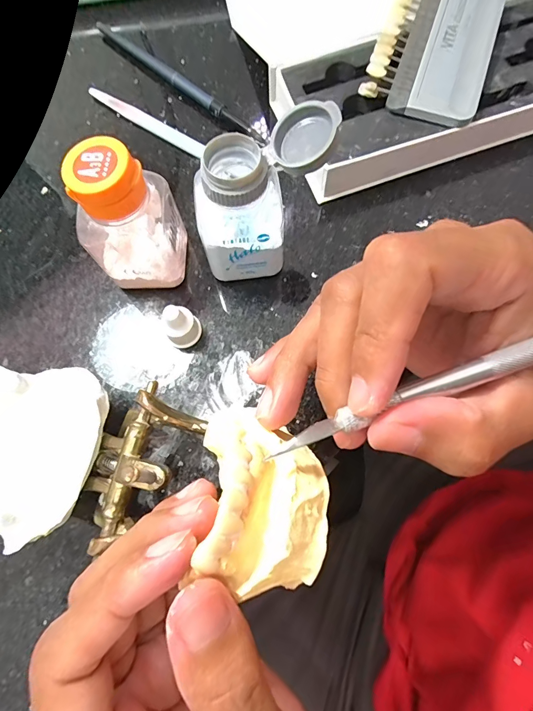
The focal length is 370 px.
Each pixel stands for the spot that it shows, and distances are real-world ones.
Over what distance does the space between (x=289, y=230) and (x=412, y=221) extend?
0.07 metres

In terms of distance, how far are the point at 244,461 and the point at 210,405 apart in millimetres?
88

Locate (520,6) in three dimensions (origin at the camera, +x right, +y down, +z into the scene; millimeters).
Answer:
(165, -227, 238)

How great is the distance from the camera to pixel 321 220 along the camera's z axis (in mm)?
223

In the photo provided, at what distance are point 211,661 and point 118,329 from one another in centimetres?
16.3

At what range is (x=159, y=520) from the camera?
4.49 inches

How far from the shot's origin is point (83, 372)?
0.17 metres

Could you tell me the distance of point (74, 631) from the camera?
0.305ft

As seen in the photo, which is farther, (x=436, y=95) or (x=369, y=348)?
(x=436, y=95)

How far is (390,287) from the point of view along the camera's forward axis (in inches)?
3.83

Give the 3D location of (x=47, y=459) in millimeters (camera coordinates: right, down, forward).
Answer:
(-95, 45, 159)

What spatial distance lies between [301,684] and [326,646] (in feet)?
0.13

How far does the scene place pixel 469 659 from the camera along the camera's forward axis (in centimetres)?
26.8

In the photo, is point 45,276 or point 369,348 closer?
point 369,348

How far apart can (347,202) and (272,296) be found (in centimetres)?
7.9

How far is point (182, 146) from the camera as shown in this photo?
24.2cm

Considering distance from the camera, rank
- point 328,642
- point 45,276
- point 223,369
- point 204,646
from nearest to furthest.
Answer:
1. point 204,646
2. point 223,369
3. point 45,276
4. point 328,642

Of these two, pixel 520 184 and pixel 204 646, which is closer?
pixel 204 646

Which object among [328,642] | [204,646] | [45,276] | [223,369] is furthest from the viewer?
[328,642]

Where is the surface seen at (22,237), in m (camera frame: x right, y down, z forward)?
(-0.150, -0.072, 0.226)

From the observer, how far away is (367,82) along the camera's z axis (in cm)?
21.5

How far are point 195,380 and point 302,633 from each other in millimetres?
337

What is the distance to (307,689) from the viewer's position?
1.176 ft
